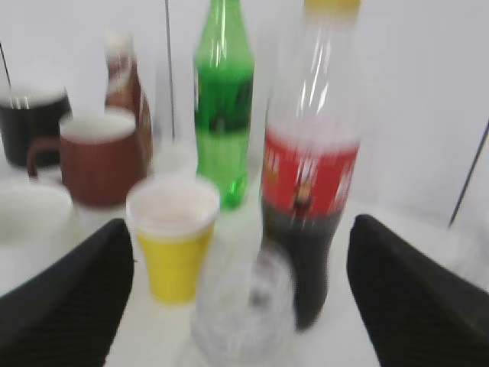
Q: Which of the cup @ (169, 237) or the cola bottle @ (313, 131) is nearest the gripper's fingertips?
A: The cola bottle.
